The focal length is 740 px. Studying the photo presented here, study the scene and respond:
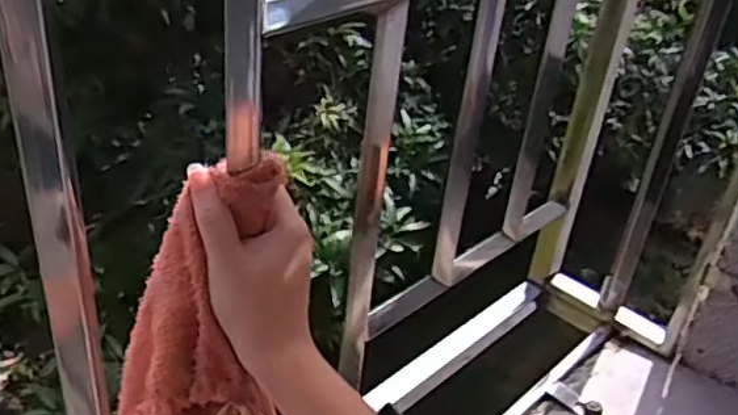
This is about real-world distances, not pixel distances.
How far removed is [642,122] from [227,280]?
1.476 feet

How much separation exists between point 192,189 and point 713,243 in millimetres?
488

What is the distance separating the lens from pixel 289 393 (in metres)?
0.379

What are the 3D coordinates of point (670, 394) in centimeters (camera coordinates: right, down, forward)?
(27.6, 17.2, 69.0)

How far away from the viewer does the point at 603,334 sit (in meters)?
0.747

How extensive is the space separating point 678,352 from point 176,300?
529 millimetres

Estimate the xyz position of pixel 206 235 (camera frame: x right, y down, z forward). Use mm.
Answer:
(-85, 15, 382)

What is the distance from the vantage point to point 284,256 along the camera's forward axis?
388 mm

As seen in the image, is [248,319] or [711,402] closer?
[248,319]

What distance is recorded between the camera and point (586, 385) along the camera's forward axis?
2.280ft

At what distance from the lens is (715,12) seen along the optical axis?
24.50 inches

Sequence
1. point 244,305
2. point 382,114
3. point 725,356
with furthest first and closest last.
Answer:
point 725,356, point 382,114, point 244,305

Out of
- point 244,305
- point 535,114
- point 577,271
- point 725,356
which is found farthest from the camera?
point 577,271

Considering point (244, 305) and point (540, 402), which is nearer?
point (244, 305)

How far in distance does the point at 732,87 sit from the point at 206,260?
1.512 ft

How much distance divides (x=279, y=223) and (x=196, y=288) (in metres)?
0.056

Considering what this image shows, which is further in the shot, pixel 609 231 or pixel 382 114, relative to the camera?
pixel 609 231

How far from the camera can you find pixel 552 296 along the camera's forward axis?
798 mm

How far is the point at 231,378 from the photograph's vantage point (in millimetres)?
413

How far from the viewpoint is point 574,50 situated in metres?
0.691

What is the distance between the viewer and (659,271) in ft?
2.364

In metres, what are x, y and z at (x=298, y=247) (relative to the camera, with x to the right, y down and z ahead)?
(-0.038, 0.022, 0.393)

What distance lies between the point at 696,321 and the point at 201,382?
493mm
